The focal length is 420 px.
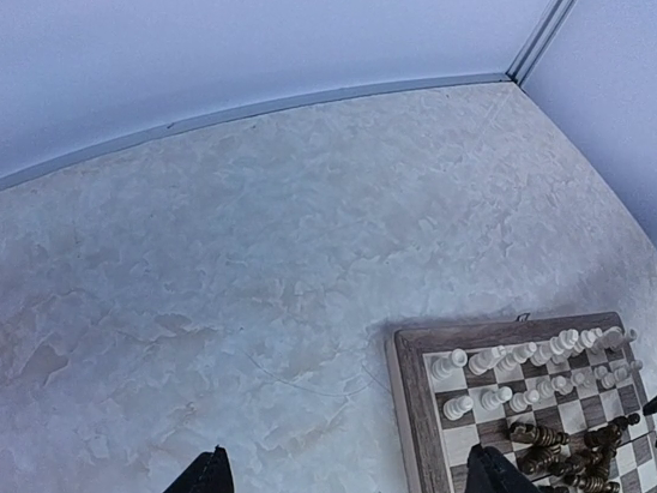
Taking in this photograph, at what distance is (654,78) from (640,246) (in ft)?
0.918

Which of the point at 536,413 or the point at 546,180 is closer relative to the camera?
the point at 536,413

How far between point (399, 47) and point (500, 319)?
0.390m

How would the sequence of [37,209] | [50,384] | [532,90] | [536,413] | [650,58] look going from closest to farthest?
[50,384] < [536,413] < [37,209] < [650,58] < [532,90]

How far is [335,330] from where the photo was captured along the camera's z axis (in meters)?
0.344

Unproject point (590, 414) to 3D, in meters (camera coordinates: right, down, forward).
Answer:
(0.244, 0.155, 0.321)

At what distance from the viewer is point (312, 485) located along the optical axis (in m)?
0.270

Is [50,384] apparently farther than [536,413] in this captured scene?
No

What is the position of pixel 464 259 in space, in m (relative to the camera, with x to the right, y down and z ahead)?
(0.139, 0.013, 0.418)

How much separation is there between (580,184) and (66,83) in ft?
2.226

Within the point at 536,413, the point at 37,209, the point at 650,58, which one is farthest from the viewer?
the point at 650,58

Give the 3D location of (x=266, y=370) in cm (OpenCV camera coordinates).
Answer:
(-4.7, 9.4, 31.2)

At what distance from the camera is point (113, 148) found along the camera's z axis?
395 mm

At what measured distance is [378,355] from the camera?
1.113 ft

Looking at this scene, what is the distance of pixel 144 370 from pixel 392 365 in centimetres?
19.2

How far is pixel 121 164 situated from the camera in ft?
1.256

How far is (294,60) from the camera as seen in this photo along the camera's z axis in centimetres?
47.9

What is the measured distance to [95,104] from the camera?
379 mm

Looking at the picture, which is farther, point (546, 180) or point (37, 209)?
point (546, 180)

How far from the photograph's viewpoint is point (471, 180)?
490mm

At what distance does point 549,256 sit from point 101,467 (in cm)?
49.5

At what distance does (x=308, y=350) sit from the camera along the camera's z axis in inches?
12.93

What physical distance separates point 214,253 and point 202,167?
10.0cm
